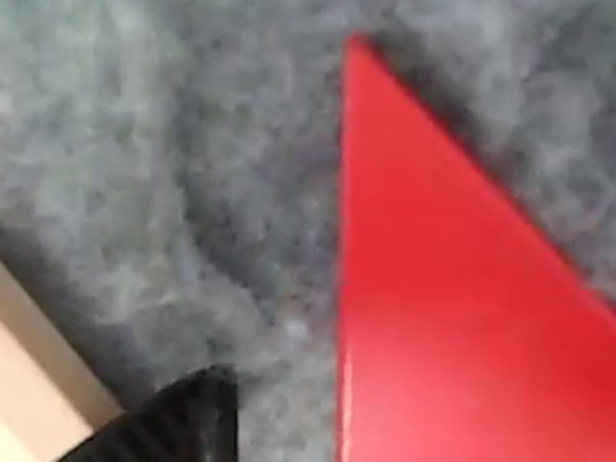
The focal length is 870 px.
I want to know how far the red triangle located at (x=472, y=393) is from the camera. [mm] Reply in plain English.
In this image, the depth of the red triangle located at (x=472, y=393) is roughly 110 mm.

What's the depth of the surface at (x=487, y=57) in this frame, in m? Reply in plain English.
The surface at (x=487, y=57) is at a depth of 0.100 m.

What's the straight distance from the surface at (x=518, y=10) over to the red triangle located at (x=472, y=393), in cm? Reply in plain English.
The real-world distance between the surface at (x=518, y=10) and the red triangle located at (x=472, y=393) is approximately 4.7 cm.

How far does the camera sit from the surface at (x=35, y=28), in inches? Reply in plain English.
The z-distance from the camera to the surface at (x=35, y=28) is 4.0 in.

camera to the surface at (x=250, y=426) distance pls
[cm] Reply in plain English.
In camera coordinates, the surface at (x=250, y=426) has a depth of 12.3 cm.

